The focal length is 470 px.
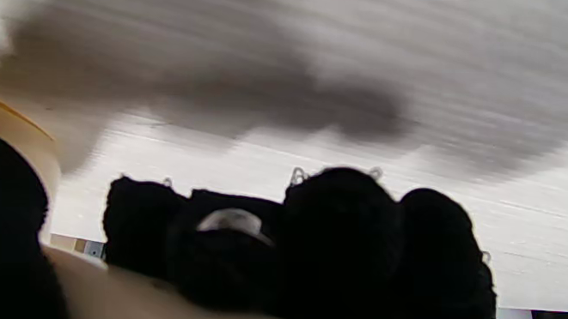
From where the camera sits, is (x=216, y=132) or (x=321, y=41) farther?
(x=216, y=132)

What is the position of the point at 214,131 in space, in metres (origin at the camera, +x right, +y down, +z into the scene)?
(-0.018, -0.007, 0.118)

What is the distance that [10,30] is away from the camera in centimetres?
8.3

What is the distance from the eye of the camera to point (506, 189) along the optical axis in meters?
0.13

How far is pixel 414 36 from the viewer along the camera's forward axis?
0.07 m

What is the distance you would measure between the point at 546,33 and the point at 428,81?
0.02m

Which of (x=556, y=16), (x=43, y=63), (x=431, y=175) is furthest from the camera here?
(x=431, y=175)

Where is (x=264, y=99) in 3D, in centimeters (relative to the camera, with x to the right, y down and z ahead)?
(-0.4, -1.2, 9.7)

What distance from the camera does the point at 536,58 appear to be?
71 millimetres

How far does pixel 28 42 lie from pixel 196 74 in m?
0.03

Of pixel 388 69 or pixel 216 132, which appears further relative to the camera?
pixel 216 132

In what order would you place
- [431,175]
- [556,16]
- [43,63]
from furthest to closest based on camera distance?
[431,175]
[43,63]
[556,16]

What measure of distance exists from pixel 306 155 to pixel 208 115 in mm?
30

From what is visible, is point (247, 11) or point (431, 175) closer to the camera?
point (247, 11)

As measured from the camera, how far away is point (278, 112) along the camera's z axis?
103mm

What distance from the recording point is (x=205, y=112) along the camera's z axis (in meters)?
0.11

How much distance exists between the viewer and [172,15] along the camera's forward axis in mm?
73

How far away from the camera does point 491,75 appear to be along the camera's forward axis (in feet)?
0.26

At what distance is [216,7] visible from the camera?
2.74 inches

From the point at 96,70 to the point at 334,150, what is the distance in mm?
59

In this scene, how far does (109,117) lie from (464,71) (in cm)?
8.5

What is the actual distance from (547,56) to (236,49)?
0.156 feet

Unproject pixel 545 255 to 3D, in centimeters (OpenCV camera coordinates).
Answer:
(11.2, 4.1, 20.5)
